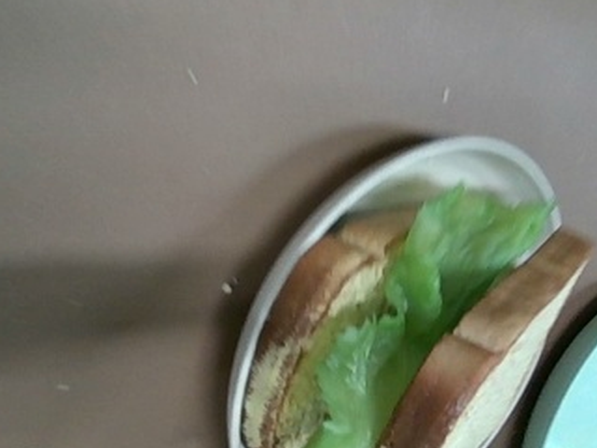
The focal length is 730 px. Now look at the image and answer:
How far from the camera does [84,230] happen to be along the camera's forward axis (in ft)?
0.792

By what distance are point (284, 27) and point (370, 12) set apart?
41mm

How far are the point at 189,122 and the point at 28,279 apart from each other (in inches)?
2.90

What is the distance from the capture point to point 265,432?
275 millimetres

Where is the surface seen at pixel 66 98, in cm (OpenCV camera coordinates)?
(-7.1, -3.9, 22.2)

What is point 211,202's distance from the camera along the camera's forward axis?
267 millimetres

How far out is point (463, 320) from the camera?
0.850 ft

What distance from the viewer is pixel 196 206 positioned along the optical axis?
264 mm

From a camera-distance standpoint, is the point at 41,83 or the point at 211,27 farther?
the point at 211,27

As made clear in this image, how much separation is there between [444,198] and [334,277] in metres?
0.059

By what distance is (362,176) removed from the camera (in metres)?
0.287

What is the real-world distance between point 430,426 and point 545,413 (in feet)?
0.801

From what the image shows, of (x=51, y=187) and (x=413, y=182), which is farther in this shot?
(x=413, y=182)

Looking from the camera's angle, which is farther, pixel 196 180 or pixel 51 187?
pixel 196 180

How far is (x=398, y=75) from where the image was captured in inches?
11.82

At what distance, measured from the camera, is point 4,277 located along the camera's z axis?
0.230m

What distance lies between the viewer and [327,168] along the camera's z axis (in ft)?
0.970

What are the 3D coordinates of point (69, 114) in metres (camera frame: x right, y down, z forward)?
(-0.071, -0.034, 0.225)

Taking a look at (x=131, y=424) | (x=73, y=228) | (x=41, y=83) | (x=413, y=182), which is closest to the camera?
(x=41, y=83)

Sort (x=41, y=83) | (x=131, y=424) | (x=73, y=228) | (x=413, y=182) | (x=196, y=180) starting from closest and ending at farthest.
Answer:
(x=41, y=83)
(x=73, y=228)
(x=196, y=180)
(x=131, y=424)
(x=413, y=182)

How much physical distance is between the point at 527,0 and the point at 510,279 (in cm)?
13.9

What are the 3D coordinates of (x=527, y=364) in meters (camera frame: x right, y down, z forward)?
(0.096, 0.059, 0.303)

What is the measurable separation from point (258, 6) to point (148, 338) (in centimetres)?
12.8
